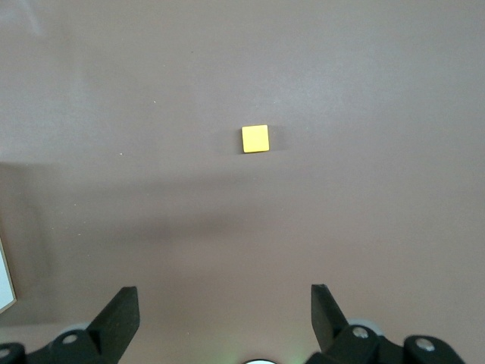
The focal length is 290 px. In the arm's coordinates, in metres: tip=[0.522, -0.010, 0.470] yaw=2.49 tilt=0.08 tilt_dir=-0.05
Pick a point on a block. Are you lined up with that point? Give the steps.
Block: at (255, 138)
Going straight down, the gripper lands at: (252, 174)
Gap right in the picture ~ 0.008 m
Gap up in the picture ~ 0.078 m
Picture right, in the arm's axes = (cos(yaw), sin(yaw)) = (cos(2.49), sin(2.49)) = (-0.795, 0.606)
Picture up, in the arm's axes = (-sin(yaw), cos(yaw)) = (-0.606, -0.795)
Move = gap right * picture right + gap up * picture up = 0.008 * (-0.795, 0.606) + 0.078 * (-0.606, -0.795) = (-0.054, -0.057) m
Goal = tip + move = (0.522, -0.010) + (-0.054, -0.057) = (0.468, -0.067) m
Distance to move = sqrt((-0.054)**2 + (-0.057)**2) = 0.079 m
Lined up (within 0.02 m)? 0.079 >= 0.02, so no
